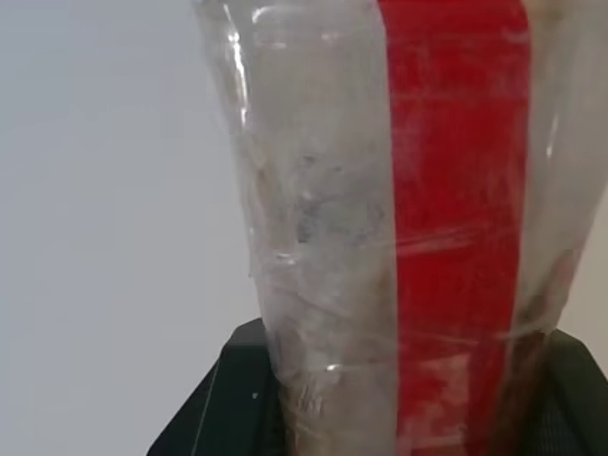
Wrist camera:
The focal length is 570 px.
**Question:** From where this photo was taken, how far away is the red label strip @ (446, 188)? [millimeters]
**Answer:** About 59 mm

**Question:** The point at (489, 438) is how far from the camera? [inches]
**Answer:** About 2.7 in

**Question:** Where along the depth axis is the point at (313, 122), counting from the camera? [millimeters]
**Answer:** About 61 mm

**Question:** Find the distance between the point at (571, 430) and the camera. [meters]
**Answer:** About 0.059 m

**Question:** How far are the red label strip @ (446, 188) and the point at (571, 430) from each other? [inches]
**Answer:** About 1.2 in

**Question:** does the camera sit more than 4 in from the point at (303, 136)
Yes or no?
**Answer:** No

